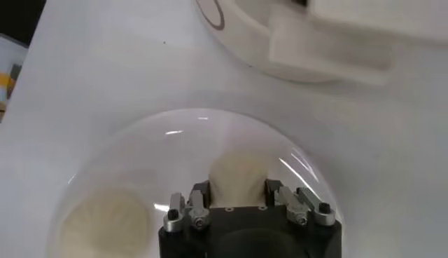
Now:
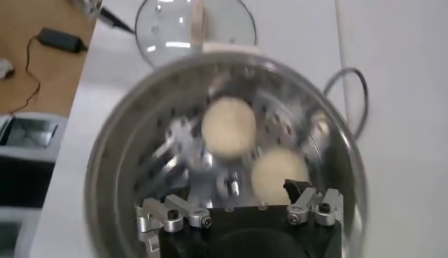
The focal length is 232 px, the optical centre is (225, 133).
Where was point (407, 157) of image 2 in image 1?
out of view
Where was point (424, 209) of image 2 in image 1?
out of view
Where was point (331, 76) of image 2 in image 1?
out of view
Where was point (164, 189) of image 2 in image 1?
out of view
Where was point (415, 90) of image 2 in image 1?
out of view
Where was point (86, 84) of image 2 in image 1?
out of view
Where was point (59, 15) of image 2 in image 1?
out of view
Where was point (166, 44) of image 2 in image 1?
out of view
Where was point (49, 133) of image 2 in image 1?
out of view
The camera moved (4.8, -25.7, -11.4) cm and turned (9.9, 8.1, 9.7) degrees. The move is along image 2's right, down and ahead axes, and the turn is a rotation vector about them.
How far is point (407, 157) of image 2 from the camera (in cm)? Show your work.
Match in image 1: out of view, so can't triangulate
Depth by eye ~ 48.9 cm
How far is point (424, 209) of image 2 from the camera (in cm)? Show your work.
Match in image 1: out of view, so can't triangulate
Depth by eye ~ 46.2 cm
